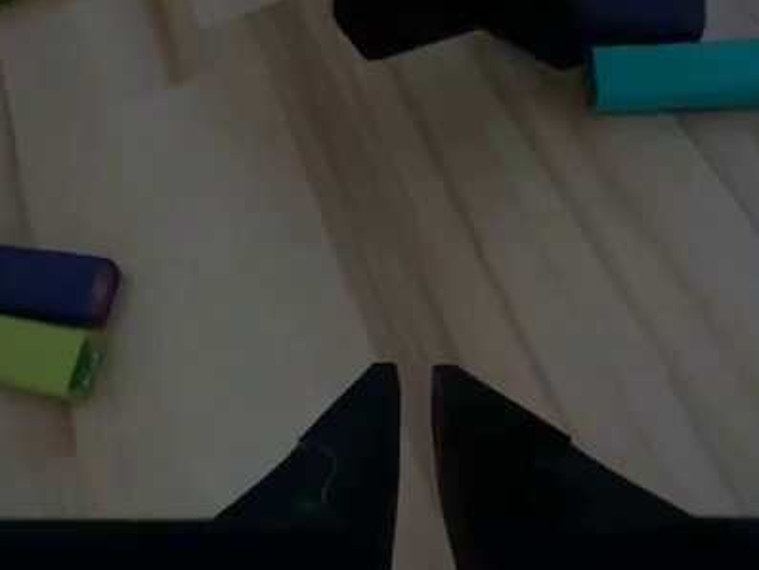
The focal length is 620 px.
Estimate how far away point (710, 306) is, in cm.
21.3
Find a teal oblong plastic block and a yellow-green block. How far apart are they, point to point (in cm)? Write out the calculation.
Teal oblong plastic block: pixel (744, 73), depth ≈ 22.9 cm
Yellow-green block: pixel (18, 354), depth ≈ 21.7 cm
Difference across the image ≈ 28.3 cm
Depth difference = 22.9 - 21.7 = 1.2 cm
Total distance = sqrt(difference across the image^2 + depth difference^2) = sqrt(28.3^2 + 1.2^2) = 28.3 cm
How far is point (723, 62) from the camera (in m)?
0.23
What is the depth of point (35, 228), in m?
0.25
